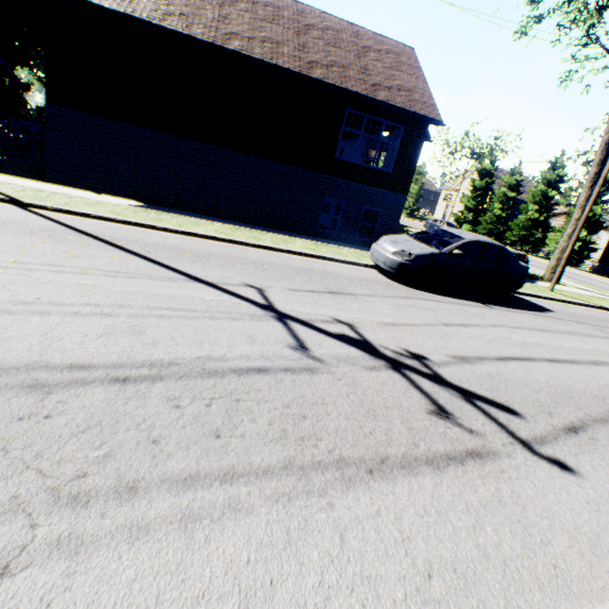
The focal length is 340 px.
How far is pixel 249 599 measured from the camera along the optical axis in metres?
1.68

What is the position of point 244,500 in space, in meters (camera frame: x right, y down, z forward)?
(-0.37, 1.21, 2.16)

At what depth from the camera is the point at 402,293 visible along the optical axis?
8142 mm

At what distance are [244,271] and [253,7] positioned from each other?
1493 cm

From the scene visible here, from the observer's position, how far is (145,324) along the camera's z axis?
391cm

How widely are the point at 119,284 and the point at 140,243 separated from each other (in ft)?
8.34

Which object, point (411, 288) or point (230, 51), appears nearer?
point (411, 288)

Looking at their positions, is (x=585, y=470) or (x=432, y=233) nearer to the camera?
(x=585, y=470)

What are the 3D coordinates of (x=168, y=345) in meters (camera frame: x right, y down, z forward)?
(-1.43, 0.43, 3.61)

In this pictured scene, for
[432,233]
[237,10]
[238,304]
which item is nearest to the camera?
[238,304]

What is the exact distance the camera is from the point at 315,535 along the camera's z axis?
2.05 meters

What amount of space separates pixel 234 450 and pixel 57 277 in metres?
3.74

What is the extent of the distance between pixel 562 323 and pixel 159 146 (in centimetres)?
1510

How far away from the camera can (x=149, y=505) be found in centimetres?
199

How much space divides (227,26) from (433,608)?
17.6 meters

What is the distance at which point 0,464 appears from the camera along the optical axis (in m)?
2.02

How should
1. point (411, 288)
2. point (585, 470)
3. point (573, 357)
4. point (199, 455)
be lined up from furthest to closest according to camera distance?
point (411, 288)
point (573, 357)
point (585, 470)
point (199, 455)

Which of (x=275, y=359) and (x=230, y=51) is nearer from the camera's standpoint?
(x=275, y=359)

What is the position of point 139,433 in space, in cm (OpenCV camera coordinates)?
(-117, 91, 246)

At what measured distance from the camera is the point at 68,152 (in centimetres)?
1291

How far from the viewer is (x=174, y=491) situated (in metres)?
2.11

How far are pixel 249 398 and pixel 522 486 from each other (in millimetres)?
2431

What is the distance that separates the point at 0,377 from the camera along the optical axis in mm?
2650
